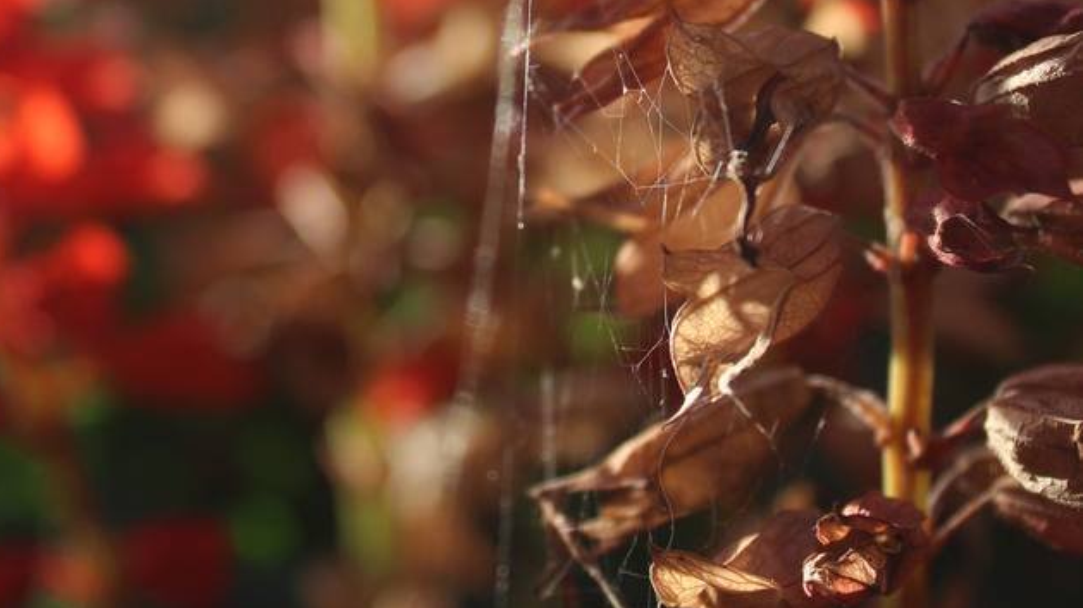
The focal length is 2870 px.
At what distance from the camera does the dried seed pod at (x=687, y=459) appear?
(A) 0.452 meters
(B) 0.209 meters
(B)
